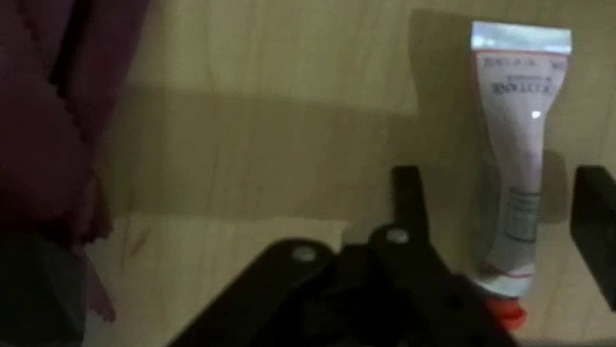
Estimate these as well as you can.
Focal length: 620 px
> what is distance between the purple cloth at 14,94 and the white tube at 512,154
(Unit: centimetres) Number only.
12.6
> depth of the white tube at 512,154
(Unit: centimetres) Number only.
15.1
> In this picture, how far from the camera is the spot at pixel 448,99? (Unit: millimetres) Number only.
165
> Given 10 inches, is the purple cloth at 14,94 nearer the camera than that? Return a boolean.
true
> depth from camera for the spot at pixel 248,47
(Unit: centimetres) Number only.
16.9
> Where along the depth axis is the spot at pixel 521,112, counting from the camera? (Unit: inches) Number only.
5.8
